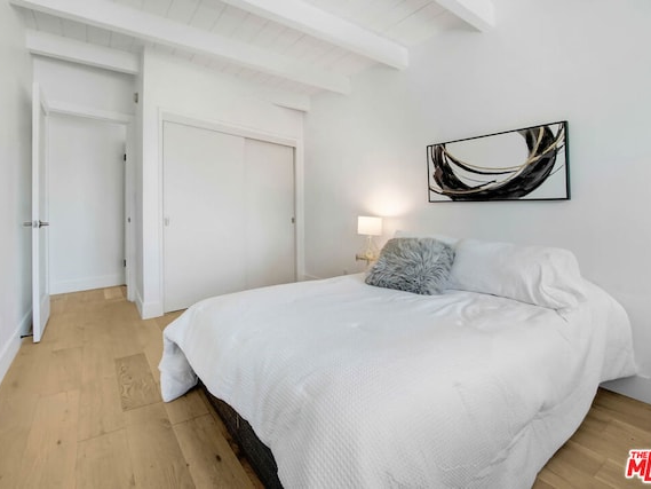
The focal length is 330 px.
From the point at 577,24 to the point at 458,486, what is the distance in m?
2.48

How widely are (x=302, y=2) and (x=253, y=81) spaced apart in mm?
1510

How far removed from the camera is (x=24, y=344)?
7.88 feet

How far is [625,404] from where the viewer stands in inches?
72.6

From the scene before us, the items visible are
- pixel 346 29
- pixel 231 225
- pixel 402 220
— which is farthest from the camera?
pixel 231 225

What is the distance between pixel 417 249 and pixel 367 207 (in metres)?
1.33

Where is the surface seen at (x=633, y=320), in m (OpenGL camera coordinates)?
(1.69, -0.42, -1.87)

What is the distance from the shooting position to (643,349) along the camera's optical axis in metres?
1.86

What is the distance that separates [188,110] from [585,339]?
3.47 meters

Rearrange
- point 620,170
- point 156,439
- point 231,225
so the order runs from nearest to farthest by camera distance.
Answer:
point 156,439
point 620,170
point 231,225

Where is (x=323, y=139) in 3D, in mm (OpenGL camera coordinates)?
(-33, 1249, -3897)

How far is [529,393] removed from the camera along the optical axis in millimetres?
1166

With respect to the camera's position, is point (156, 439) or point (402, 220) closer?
point (156, 439)

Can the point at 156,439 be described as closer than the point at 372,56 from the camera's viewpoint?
Yes

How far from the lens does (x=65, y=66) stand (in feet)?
10.1

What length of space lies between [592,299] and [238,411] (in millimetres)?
1811

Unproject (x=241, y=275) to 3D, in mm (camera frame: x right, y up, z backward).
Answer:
(-976, -358, -3795)

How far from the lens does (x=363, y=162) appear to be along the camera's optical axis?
3417mm

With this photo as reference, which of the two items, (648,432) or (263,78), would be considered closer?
(648,432)

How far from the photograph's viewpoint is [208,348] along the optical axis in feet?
4.69

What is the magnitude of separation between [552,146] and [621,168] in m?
0.37

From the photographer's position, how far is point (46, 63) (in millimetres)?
2989

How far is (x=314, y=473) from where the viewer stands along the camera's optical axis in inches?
31.3
